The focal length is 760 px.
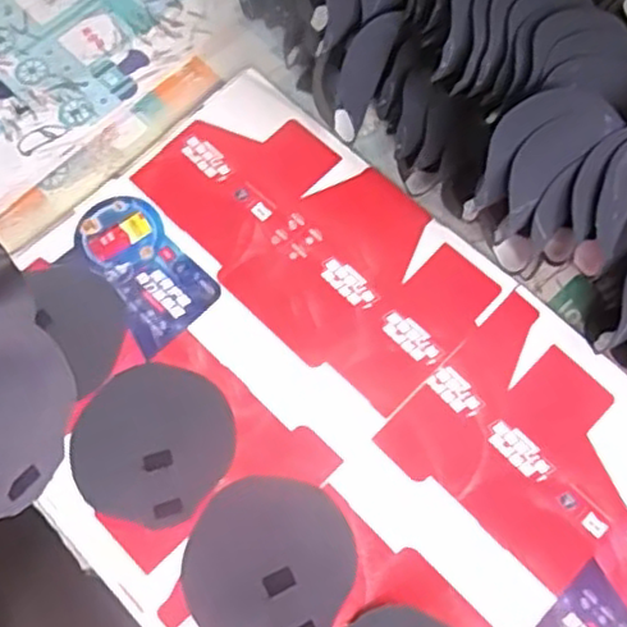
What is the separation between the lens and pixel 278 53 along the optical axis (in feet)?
3.002

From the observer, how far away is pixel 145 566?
681 mm

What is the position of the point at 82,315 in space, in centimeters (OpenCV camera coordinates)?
(-23.4, 0.2, 77.4)

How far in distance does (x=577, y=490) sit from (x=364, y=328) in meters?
0.253

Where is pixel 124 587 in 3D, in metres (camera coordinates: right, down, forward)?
(-0.166, 0.241, 0.676)

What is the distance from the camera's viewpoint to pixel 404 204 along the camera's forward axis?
2.656ft

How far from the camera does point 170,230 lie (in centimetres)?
80.3

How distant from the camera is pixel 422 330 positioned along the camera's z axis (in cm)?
76.1

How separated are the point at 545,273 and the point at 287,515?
360 millimetres

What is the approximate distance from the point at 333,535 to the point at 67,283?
1.215ft

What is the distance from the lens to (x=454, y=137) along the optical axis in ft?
2.511

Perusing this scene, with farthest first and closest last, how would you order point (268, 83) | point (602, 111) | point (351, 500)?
point (268, 83), point (351, 500), point (602, 111)

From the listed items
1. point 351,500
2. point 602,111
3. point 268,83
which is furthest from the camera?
point 268,83

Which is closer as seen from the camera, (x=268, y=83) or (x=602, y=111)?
(x=602, y=111)

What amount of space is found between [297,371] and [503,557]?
25.6cm

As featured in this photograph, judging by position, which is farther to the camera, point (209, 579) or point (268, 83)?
point (268, 83)

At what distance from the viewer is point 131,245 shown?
0.806m

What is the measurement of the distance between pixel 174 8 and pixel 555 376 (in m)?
0.636

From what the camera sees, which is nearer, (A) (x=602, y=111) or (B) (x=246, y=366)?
(A) (x=602, y=111)

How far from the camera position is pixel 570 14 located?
2.233 ft

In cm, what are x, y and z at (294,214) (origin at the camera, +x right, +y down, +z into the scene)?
(-2.0, -10.6, 81.1)

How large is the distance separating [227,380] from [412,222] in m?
0.257

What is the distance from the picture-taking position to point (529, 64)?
2.181ft
